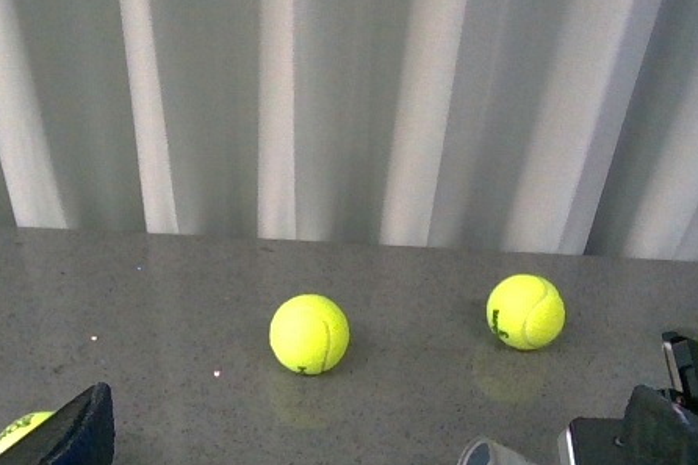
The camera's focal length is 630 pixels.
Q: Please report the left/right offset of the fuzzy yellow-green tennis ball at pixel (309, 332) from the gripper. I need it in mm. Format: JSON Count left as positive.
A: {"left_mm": 6}
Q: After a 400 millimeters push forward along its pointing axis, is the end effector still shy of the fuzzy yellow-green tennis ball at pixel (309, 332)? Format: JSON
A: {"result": false}
